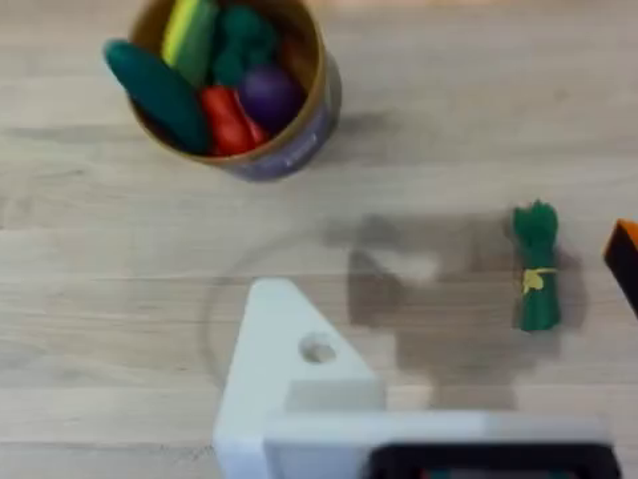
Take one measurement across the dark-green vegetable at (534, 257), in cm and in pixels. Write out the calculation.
Actual size: about 10.4 cm
Edges: (533, 202), (537, 330)
Apparent size = sqrt((537 - 533)^2 + (330 - 202)^2) = 128 px
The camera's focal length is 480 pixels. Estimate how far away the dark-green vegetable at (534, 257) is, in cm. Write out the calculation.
Distance = focal length * actual size / apparent size = 480 * 10.4 / 128 = 39.0 cm
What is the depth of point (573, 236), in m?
0.41
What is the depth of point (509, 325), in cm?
39.7
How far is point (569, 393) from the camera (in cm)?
38.4
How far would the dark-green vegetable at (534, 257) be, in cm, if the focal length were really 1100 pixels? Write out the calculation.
Distance = focal length * actual size / apparent size = 1100 * 10.4 / 128 = 89.4 cm
